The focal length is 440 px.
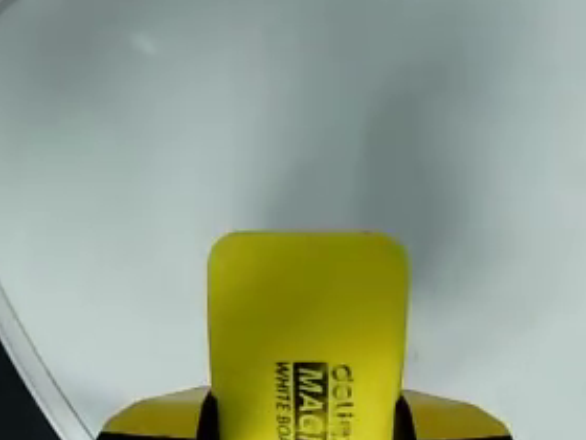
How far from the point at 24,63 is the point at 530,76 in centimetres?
26.9

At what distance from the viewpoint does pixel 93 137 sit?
194mm

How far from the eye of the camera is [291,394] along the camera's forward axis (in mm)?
95

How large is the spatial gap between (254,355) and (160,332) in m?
0.099

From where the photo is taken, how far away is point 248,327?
9.9cm

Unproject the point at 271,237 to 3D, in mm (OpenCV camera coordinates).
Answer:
(-5, 4, 103)

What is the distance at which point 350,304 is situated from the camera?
10.0 cm

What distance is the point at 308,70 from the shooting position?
0.632 ft

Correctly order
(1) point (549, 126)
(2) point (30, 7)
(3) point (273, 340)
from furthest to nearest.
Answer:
(2) point (30, 7), (1) point (549, 126), (3) point (273, 340)

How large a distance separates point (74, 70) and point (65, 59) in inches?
0.39

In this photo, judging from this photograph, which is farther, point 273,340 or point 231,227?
point 231,227

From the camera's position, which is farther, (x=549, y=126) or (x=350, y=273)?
(x=549, y=126)

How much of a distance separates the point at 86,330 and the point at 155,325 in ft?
0.116

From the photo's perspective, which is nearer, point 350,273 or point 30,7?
point 350,273

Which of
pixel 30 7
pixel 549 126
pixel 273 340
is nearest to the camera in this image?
pixel 273 340

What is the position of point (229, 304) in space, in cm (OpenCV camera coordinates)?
(-1.5, 2.0, 10.0)

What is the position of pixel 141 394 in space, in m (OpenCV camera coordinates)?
(-0.068, 0.078, 0.179)

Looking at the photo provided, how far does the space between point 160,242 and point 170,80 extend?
7.5 cm

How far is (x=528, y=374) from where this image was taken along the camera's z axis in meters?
0.172

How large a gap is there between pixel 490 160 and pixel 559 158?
0.039 meters

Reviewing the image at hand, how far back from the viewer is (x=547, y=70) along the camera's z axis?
0.616ft

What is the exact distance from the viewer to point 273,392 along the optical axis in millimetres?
95

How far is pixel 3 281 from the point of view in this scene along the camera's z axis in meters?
0.188
